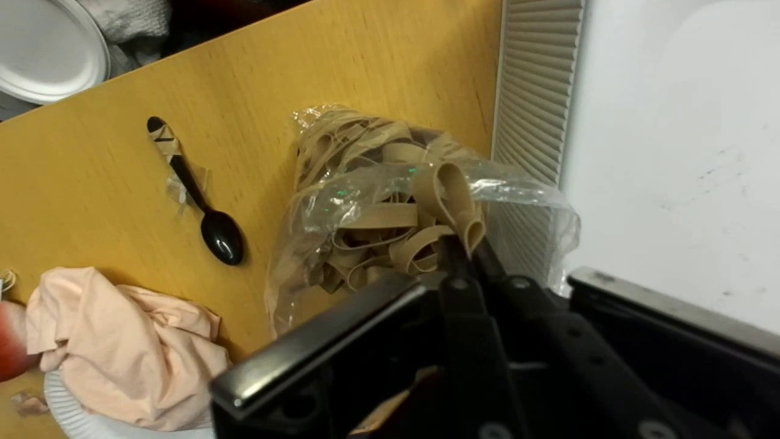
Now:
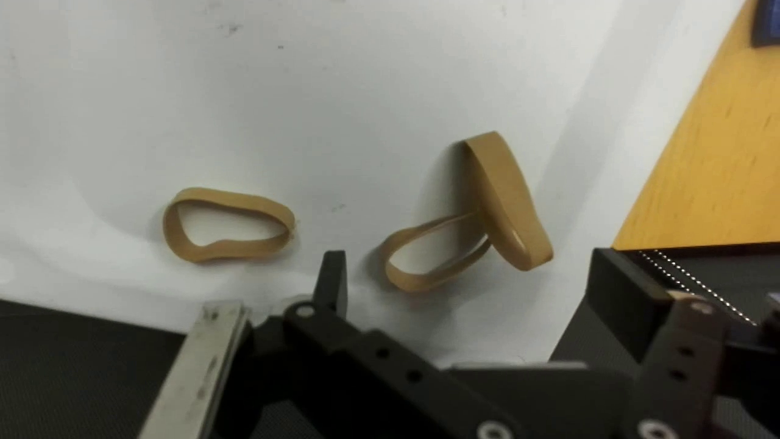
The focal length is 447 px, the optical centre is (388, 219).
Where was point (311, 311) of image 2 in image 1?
on the gripper
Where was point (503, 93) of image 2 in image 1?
out of view
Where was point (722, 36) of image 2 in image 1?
out of view
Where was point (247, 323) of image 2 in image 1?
on the gripper
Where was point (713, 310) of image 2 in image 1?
on the gripper
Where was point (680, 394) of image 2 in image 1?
on the gripper
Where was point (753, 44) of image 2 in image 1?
out of view
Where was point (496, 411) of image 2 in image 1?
on the gripper
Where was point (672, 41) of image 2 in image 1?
out of view
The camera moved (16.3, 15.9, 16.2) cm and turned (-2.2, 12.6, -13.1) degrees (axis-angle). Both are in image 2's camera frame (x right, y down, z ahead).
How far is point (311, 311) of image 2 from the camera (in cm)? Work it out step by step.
Match in image 1: it moves with the camera, so can't triangulate
Depth ≈ 11.4 cm
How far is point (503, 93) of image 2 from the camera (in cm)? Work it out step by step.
Match in image 1: out of view, so can't triangulate
Depth ≈ 17.5 cm
